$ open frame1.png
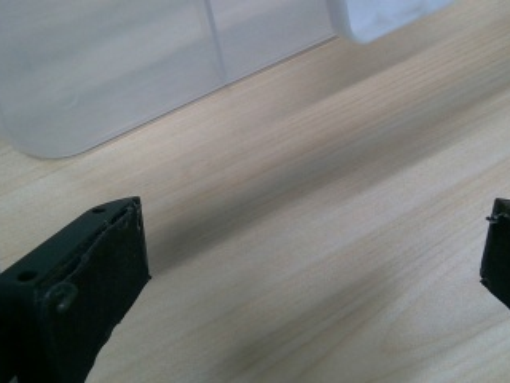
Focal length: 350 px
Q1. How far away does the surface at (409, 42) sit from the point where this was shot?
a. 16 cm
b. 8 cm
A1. a.

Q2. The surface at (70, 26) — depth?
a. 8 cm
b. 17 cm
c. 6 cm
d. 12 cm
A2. b.

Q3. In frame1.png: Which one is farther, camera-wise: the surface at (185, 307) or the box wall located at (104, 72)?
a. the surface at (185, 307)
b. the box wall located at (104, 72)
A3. b.

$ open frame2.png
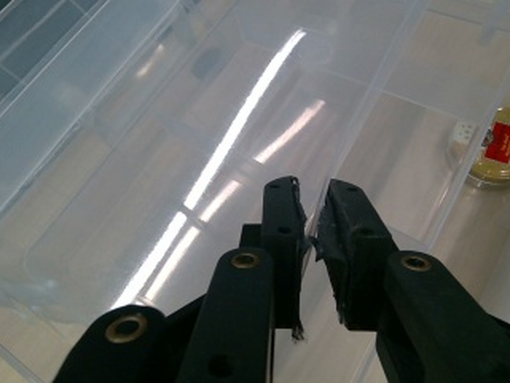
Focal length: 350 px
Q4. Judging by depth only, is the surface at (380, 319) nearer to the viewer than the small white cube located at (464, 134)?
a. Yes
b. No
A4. a.

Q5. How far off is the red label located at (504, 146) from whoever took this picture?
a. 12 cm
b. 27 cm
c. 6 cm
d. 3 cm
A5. b.

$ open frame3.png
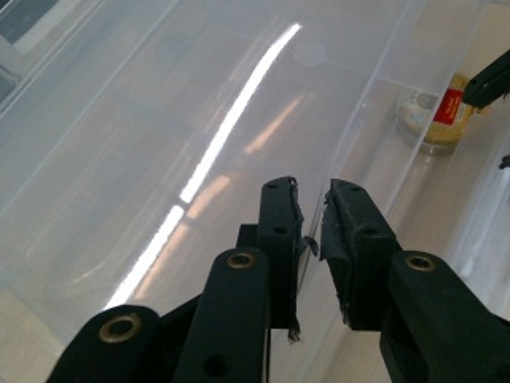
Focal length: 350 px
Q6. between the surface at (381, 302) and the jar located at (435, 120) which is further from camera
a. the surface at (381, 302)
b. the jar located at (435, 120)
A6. b.

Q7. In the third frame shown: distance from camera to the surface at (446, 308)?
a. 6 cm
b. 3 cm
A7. a.

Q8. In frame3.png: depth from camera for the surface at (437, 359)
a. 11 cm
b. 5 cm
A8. b.

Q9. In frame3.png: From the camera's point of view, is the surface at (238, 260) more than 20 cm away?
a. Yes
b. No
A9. b.

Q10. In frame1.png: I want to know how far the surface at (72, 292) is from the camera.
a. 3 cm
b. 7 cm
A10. b.

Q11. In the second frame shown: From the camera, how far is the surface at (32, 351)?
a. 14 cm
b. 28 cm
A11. b.

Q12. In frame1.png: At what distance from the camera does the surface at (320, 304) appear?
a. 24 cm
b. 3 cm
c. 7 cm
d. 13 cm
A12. d.

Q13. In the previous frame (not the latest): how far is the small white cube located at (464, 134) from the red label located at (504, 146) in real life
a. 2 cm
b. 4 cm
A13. b.

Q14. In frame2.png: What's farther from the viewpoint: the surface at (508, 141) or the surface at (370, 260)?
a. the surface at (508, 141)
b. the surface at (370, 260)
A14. a.

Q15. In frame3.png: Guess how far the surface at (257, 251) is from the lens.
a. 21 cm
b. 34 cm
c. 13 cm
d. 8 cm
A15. d.

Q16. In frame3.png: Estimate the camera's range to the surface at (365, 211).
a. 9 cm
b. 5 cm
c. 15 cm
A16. a.

